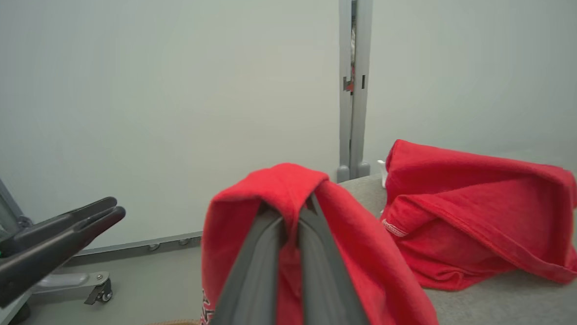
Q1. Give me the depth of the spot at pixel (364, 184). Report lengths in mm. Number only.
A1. 439

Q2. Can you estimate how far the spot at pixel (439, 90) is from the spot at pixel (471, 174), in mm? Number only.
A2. 548

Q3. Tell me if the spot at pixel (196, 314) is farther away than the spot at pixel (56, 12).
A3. yes

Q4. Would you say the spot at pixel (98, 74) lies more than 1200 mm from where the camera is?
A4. no

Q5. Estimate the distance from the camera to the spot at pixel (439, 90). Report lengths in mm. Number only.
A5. 681

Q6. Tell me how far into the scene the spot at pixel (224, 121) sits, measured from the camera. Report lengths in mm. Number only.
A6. 628

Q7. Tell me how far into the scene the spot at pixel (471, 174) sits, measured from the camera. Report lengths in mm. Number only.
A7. 241

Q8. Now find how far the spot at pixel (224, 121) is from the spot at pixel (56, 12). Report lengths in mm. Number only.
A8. 416

